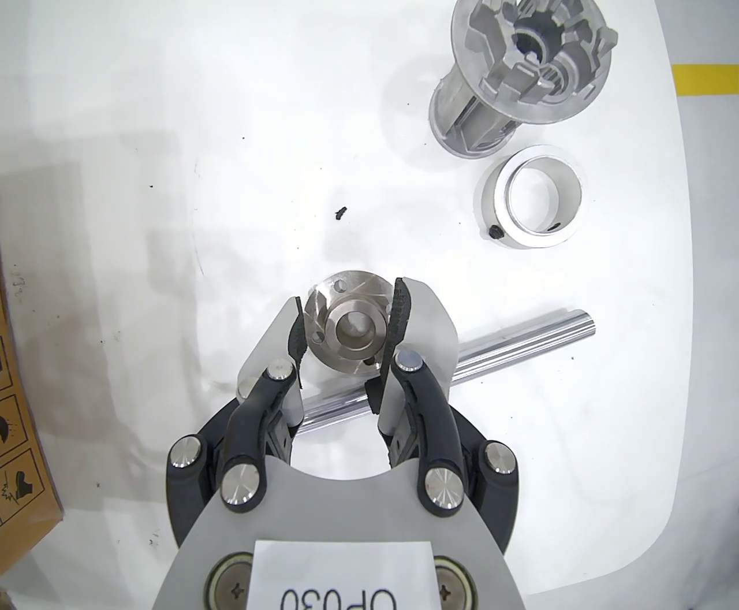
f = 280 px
Depth to the cast grey housing at (x=514, y=87), please. Round it.
Answer:
9 centimetres
dist the cast grey housing at (x=514, y=87) to the polished steel rod at (x=519, y=342)? Round it.
Answer:
12 centimetres
How much is the distance from the flanged metal hub at (x=345, y=323) to point (x=605, y=125)? Round it.
Answer:
18 centimetres
Distance of the flanged metal hub at (x=345, y=323) from camera < 30 centimetres? (yes/no)
Answer:
yes
What's the depth to the polished steel rod at (x=519, y=342)? Round it.
Answer:
15 centimetres
